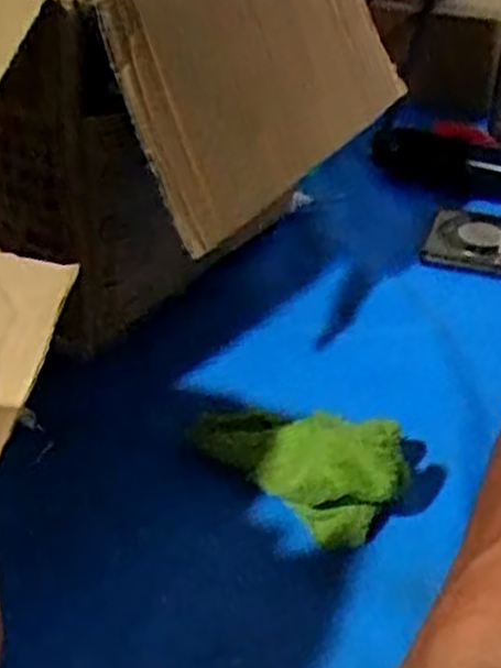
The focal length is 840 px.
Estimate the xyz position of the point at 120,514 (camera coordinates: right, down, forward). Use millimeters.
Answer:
(-58, 80, 372)

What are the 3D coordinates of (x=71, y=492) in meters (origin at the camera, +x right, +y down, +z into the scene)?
(-0.079, 0.070, 0.373)

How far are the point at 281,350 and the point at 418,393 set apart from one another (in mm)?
81

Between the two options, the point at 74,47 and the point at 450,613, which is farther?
the point at 74,47

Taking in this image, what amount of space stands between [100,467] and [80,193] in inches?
4.96

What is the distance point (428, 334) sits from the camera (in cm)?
49.5

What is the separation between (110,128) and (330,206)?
0.239m

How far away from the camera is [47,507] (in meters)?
0.366

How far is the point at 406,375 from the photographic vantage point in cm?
46.6

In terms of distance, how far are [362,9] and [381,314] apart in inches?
6.92

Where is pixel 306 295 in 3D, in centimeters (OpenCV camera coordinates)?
(3.5, -2.4, 51.9)

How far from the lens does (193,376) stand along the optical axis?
17.98 inches

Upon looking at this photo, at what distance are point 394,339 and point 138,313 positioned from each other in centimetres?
14.9

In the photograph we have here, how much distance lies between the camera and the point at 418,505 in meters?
0.384

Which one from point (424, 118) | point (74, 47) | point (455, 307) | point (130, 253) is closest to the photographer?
point (74, 47)

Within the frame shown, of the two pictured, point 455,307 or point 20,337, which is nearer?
point 20,337

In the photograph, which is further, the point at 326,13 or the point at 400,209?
the point at 400,209

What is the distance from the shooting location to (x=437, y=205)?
0.601 metres

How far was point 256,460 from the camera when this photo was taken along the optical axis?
0.392 metres

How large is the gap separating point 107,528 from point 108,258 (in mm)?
137

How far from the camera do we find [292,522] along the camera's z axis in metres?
0.376

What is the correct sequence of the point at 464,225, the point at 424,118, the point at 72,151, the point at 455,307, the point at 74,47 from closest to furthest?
the point at 74,47 < the point at 72,151 < the point at 455,307 < the point at 464,225 < the point at 424,118

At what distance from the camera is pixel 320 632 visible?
13.39 inches
